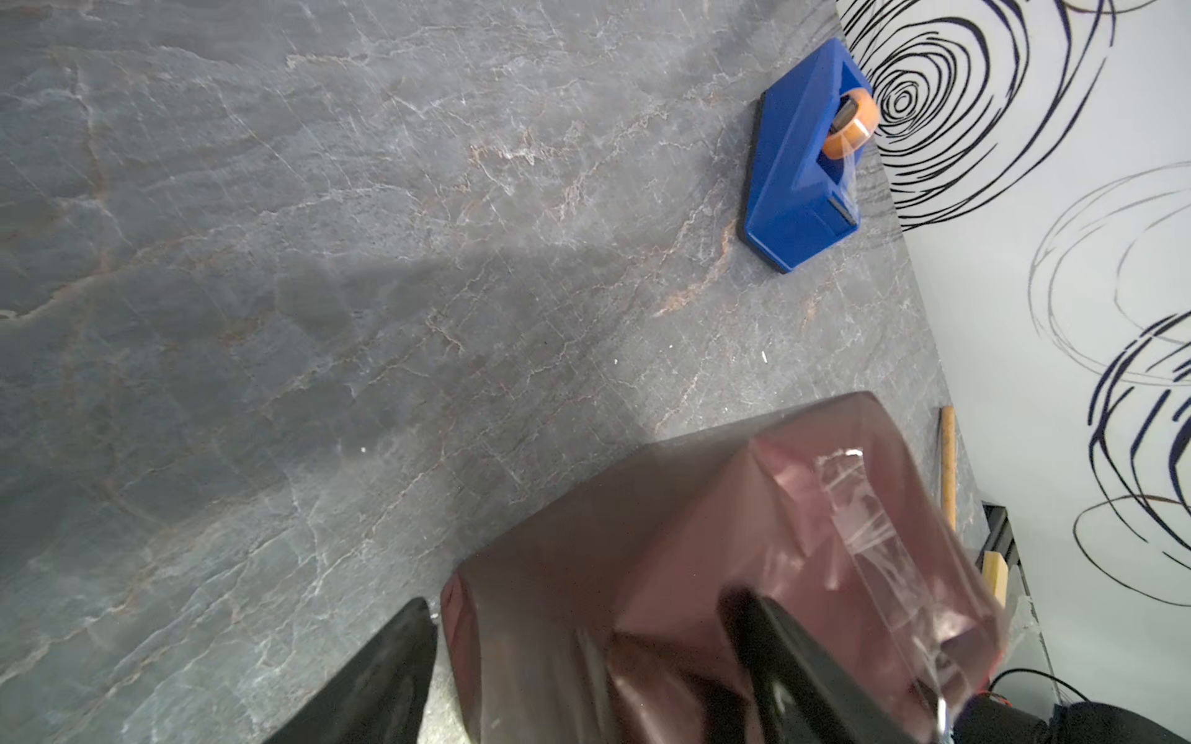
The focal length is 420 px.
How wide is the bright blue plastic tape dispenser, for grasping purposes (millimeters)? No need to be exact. 78
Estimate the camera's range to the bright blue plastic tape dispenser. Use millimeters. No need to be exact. 301
